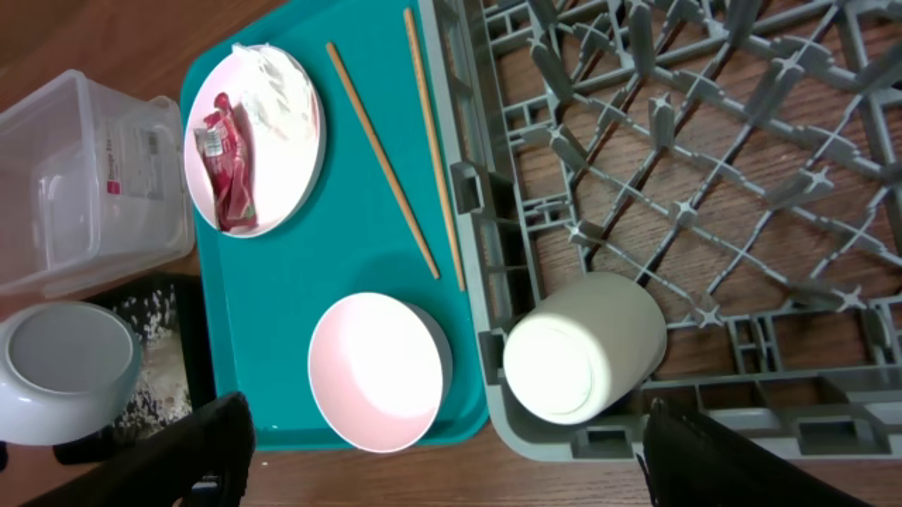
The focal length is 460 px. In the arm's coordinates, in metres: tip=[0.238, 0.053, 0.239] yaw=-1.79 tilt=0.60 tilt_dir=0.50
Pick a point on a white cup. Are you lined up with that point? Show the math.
White cup: pixel (587, 344)
Going straight down, the gripper lands at: (564, 328)
Error right in the picture ≈ 0.011 m
Error up in the picture ≈ -0.007 m
Picture right, in the arm's axes = (cos(yaw), sin(yaw)) = (cos(-1.79), sin(-1.79)) = (-0.217, -0.976)
Picture up, in the arm's axes = (-sin(yaw), cos(yaw)) = (0.976, -0.217)
Move = error right * picture right + error up * picture up = 0.011 * (-0.217, -0.976) + (-0.007) * (0.976, -0.217) = (-0.009, -0.009) m
Target = tip + move = (0.238, 0.053) + (-0.009, -0.009) = (0.229, 0.044) m
Length of the move = sqrt((-0.009)^2 + (-0.009)^2) = 0.013 m
Lined up (within 0.02 m)? 0.013 < 0.02, so yes
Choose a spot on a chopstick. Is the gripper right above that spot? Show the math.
Chopstick: pixel (330, 47)
Going straight down, the gripper lands at: (564, 328)
Error right in the picture ≈ -0.234 m
Error up in the picture ≈ 0.226 m
Picture right, in the arm's axes = (cos(yaw), sin(yaw)) = (cos(-1.79), sin(-1.79)) = (-0.217, -0.976)
Picture up, in the arm's axes = (-sin(yaw), cos(yaw)) = (0.976, -0.217)
Move = error right * picture right + error up * picture up = -0.234 * (-0.217, -0.976) + 0.226 * (0.976, -0.217) = (0.271, 0.179) m
Target = tip + move = (0.238, 0.053) + (0.271, 0.179) = (0.509, 0.232) m
Length of the move = sqrt(0.271^2 + 0.179^2) = 0.325 m
Lined up (within 0.02 m)? 0.325 >= 0.02, so no
